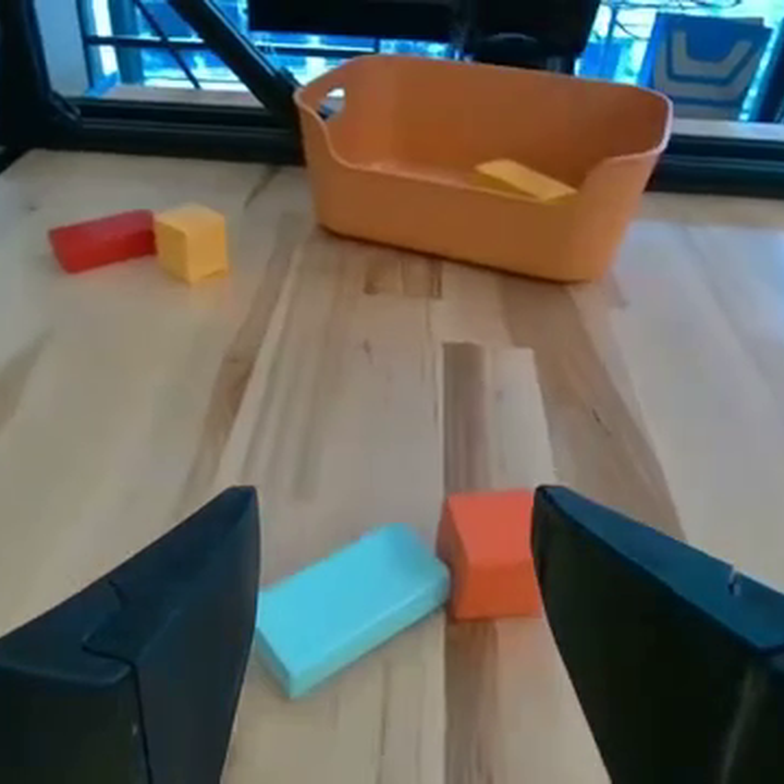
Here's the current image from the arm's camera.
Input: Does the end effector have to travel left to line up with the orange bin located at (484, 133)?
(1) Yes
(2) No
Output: (2)
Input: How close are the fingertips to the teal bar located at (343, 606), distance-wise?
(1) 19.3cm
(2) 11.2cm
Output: (2)
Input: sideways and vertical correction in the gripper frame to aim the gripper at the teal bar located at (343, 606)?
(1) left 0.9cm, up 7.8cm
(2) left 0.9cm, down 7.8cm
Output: (2)
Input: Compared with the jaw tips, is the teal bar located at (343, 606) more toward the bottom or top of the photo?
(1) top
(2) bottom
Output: (2)
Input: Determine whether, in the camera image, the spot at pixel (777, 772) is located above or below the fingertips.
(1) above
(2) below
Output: (2)
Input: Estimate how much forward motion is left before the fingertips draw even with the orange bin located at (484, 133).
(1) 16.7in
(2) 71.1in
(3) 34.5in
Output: (1)
